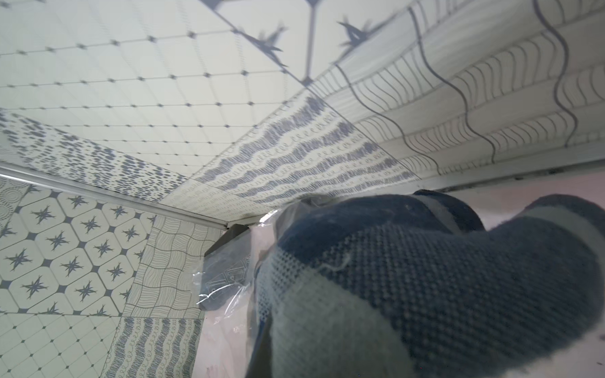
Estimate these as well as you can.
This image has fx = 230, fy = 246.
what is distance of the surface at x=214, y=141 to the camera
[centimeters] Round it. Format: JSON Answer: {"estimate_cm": 36}
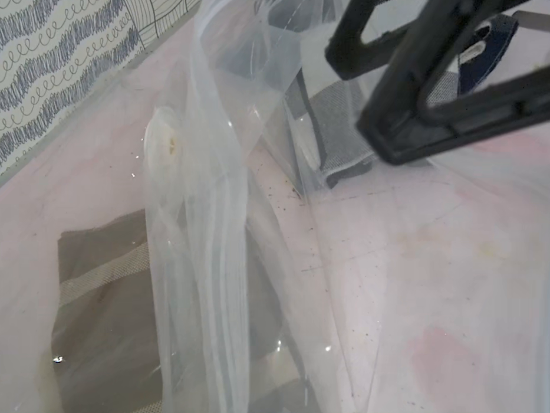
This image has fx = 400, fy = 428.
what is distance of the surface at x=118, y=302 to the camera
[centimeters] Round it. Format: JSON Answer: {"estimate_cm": 40}
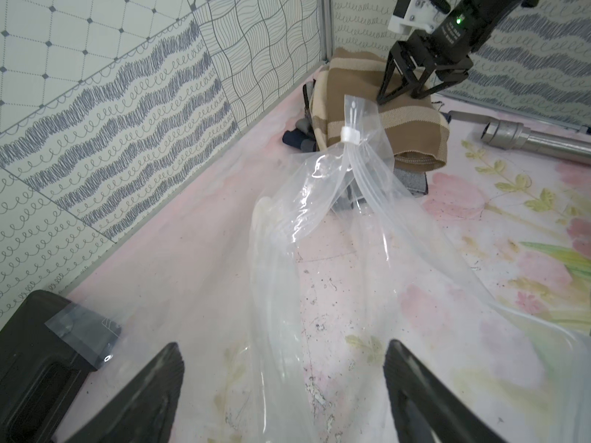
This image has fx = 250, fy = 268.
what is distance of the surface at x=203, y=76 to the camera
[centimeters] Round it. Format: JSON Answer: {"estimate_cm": 54}
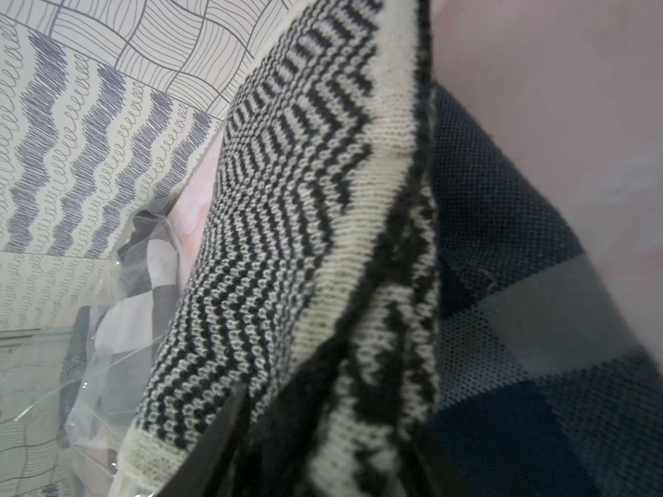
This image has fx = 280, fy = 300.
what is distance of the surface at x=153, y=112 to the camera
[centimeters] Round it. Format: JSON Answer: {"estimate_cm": 36}
